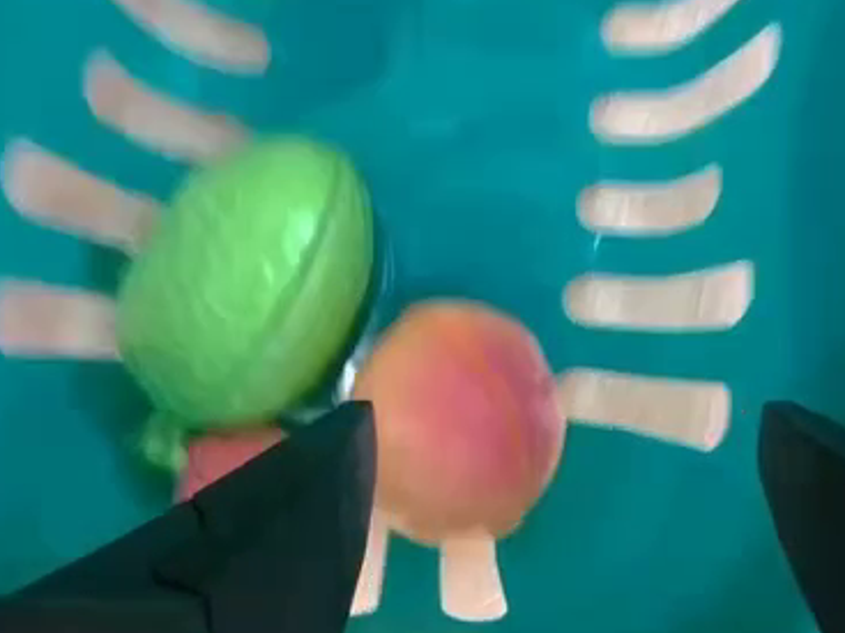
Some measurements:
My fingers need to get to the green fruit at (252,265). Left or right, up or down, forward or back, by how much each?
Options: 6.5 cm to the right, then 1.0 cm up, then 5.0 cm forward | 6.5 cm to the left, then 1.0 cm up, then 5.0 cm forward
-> 6.5 cm to the left, then 1.0 cm up, then 5.0 cm forward
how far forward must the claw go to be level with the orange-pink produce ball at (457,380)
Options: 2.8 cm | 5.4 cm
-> 5.4 cm
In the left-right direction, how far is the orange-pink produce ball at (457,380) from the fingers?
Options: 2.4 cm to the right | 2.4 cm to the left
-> 2.4 cm to the left
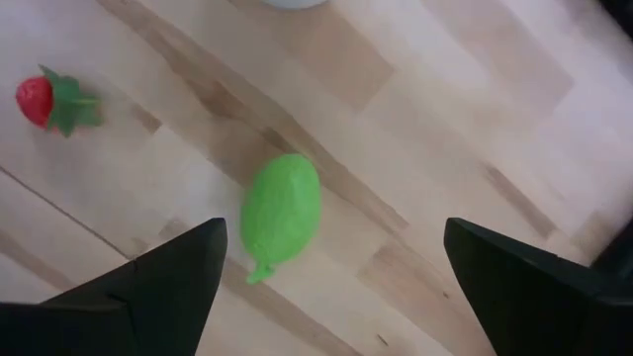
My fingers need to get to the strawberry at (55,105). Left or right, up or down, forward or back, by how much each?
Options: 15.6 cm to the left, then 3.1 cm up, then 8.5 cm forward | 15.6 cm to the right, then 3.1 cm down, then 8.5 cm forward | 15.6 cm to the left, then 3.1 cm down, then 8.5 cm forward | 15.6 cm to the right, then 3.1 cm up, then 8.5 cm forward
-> 15.6 cm to the left, then 3.1 cm up, then 8.5 cm forward
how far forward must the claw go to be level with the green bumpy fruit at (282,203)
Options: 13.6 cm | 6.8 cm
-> 6.8 cm
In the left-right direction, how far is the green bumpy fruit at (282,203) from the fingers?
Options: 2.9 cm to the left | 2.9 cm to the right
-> 2.9 cm to the left
